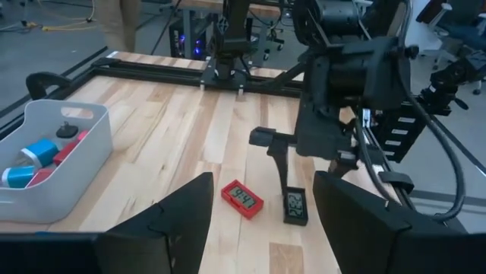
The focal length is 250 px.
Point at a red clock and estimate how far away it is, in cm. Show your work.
Position in the image: (237, 194)
Edge pixels: (226, 185), (258, 212)
Apparent size = √((258 − 226)² + (212 − 185)²) = 42 px
Real size ≈ 6.7 cm
Distance = focal length × real size ÷ apparent size = 250 × 6.7 ÷ 42 = 39.9 cm
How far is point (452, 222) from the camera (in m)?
0.337
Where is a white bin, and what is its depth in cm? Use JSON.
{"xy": [39, 204], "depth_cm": 30.6}
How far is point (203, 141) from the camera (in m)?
0.514
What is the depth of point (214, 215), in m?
0.376
